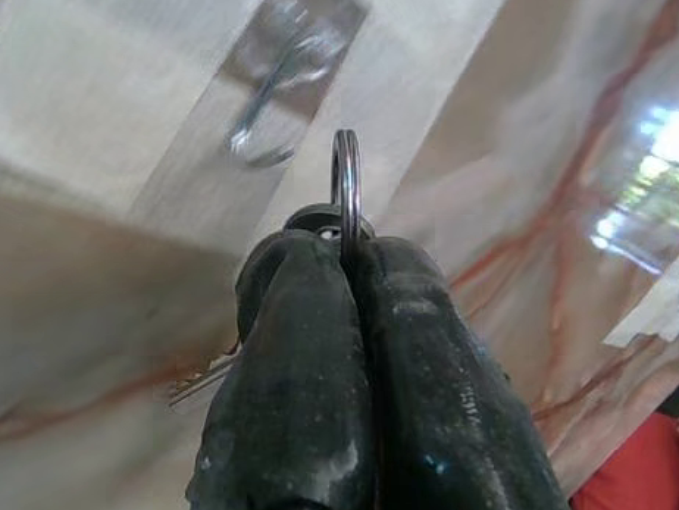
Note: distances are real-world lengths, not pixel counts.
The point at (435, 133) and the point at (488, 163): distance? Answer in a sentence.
The distance separating the point at (435, 133) and the point at (488, 163) is roughly 2.8 cm.
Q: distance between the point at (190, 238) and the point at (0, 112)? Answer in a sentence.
In the real scene, the point at (190, 238) and the point at (0, 112) are separated by 4.3 cm, point to point.
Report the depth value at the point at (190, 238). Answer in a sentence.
The image puts the point at (190, 238) at a depth of 11.5 cm.
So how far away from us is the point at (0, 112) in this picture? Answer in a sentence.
The point at (0, 112) lies at roughly 8.0 cm from the camera.
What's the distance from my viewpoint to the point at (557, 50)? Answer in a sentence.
The point at (557, 50) sits 14.6 cm from the camera.
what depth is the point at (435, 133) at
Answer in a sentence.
The depth at the point at (435, 133) is 13.8 cm.
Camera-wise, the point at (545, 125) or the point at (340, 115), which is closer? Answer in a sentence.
Between the point at (545, 125) and the point at (340, 115), the one closer to the camera is the point at (340, 115).
